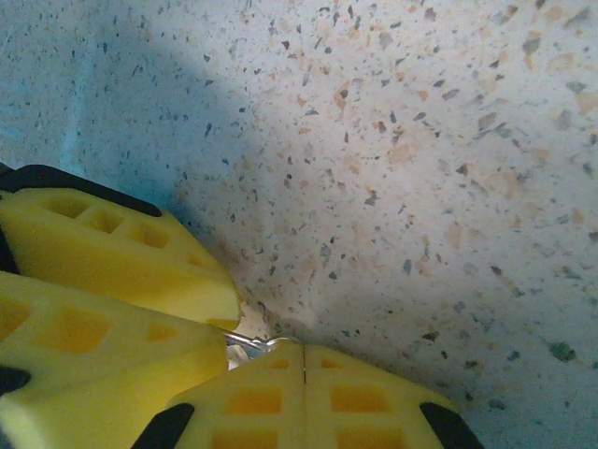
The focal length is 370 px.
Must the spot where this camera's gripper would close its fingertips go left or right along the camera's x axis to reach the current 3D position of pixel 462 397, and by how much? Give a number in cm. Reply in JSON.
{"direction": "right", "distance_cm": 3.2}

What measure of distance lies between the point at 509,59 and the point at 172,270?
86 millimetres

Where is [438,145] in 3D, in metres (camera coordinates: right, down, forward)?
(0.028, -0.017, 0.075)

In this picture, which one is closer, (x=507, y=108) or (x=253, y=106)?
(x=507, y=108)

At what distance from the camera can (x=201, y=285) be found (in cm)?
9.4

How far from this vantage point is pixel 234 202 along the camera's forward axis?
109 mm

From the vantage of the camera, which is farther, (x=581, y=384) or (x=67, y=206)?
(x=67, y=206)

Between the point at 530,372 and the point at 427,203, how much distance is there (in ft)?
0.122

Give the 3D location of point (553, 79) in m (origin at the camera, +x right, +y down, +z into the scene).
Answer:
(0.044, -0.026, 0.063)

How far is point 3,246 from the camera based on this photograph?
0.291ft

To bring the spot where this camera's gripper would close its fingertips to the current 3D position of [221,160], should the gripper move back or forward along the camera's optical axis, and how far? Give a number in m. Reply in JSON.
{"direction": "forward", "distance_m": 0.018}

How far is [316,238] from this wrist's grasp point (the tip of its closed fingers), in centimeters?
3.2

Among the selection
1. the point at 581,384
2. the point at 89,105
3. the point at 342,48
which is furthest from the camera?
the point at 89,105

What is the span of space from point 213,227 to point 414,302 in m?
0.065

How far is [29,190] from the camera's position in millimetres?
97

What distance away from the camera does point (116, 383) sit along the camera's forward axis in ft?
0.202

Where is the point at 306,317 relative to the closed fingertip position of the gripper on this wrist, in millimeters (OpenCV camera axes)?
(0, -11, 3)

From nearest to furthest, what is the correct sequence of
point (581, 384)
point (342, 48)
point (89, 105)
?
1. point (581, 384)
2. point (342, 48)
3. point (89, 105)

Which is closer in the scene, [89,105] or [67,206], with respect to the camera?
[67,206]

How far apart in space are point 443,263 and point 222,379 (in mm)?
51

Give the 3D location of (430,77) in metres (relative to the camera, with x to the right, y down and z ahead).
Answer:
(0.027, -0.031, 0.075)

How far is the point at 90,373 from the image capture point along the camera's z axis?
0.197 ft

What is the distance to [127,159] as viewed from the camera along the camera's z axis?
0.142m

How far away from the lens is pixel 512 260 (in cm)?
6.8

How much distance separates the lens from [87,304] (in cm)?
7.2

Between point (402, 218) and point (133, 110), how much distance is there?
0.112 m

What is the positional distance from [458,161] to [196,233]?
82 mm
